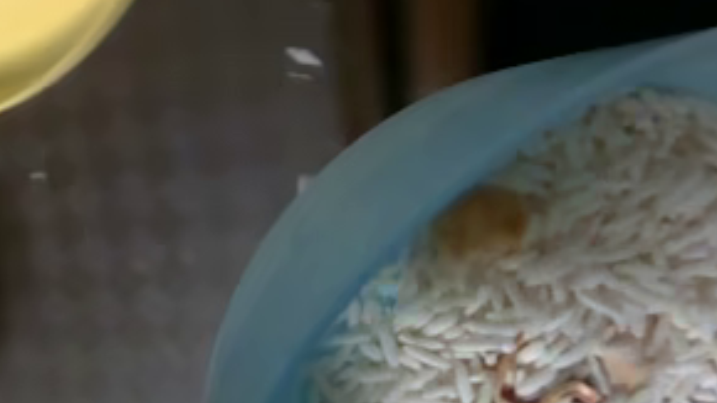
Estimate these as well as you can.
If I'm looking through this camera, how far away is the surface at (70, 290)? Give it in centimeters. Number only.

24.5

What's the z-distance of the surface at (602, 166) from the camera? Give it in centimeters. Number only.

10.9

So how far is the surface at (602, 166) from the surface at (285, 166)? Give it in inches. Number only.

4.9

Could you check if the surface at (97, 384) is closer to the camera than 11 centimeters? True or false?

False.

